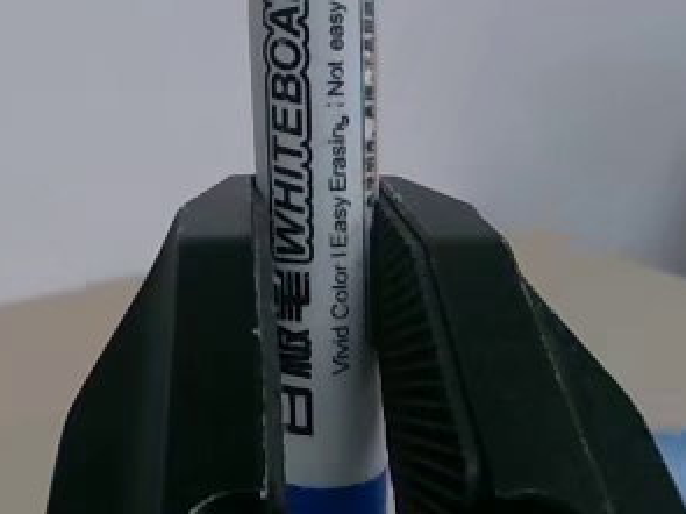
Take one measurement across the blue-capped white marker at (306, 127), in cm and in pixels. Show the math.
Real size ~ 1.2 cm
Edge pixels: (255, 129), (376, 126)
Size in pixels = sqrt((376 - 255)**2 + (129 - 126)**2) = 121 px
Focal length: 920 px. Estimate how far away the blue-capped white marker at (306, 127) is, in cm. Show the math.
Distance = focal length * real size / size in pixels = 920 * 1.2 / 121 = 9.1 cm
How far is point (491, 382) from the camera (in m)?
0.06
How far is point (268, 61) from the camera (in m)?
0.09
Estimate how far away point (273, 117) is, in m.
0.09
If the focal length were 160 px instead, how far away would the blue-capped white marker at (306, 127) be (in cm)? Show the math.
Distance = focal length * real size / size in pixels = 160 * 1.2 / 121 = 1.6 cm
